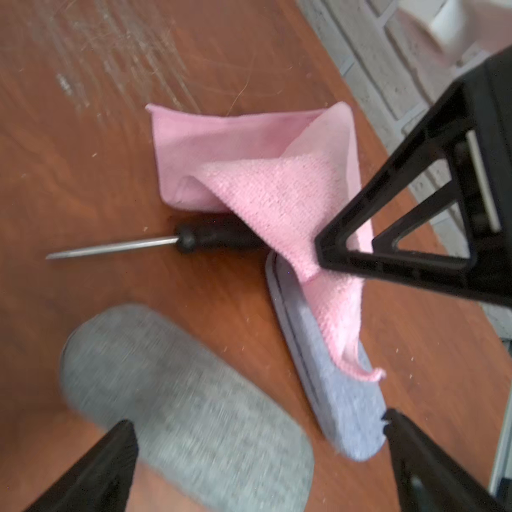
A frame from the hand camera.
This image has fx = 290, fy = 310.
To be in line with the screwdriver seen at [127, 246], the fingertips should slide 9.2cm to the left.
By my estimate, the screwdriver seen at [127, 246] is 18.9cm from the camera.
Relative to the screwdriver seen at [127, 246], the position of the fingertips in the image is lower.
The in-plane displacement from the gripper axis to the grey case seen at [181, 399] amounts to 4.7cm to the left and 4.7cm down.
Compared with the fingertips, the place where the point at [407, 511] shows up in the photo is lower.
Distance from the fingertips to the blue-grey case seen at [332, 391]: 13.1cm.
